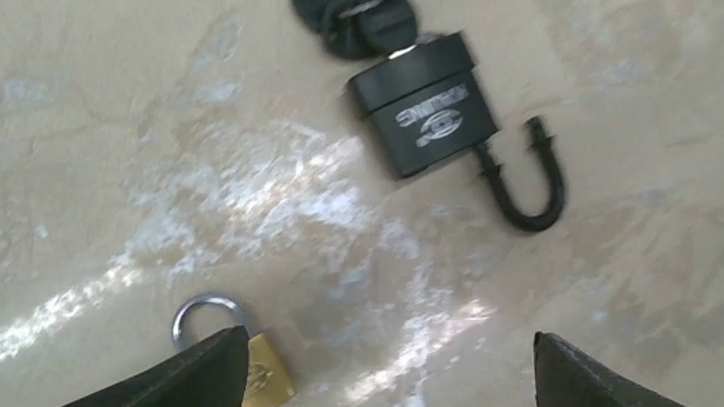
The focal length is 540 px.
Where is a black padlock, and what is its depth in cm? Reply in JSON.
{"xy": [424, 102], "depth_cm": 22.8}
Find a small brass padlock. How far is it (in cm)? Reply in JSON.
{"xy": [269, 389], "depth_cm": 22.7}
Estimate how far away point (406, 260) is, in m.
0.253
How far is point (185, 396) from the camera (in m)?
0.106
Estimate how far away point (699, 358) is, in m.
0.294
